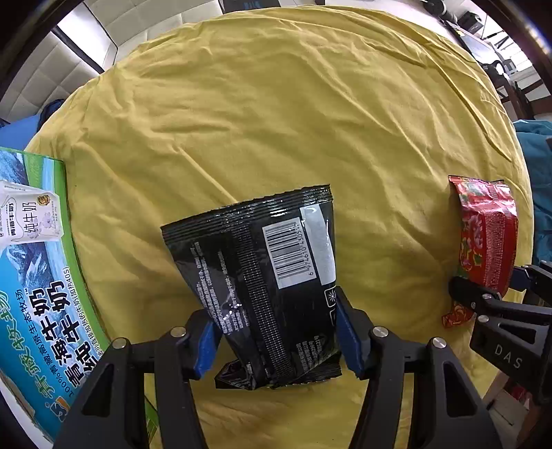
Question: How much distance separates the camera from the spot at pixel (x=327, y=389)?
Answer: 11.2 centimeters

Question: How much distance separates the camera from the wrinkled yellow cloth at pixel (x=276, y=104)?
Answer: 9.7 centimeters

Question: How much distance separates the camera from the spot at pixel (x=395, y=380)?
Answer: 4.4 centimeters

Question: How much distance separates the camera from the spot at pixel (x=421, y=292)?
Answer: 10.8 centimeters

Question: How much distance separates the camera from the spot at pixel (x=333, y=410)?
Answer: 11.4 centimeters

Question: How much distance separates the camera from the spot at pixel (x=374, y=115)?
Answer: 9.8 centimeters

